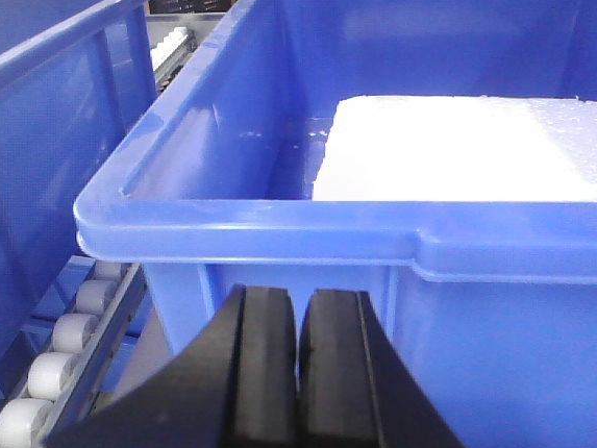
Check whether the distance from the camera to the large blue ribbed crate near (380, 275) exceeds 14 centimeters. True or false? True.
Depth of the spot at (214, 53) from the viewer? About 31.5 centimeters.
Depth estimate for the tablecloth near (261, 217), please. I don't see any tablecloth in this image.
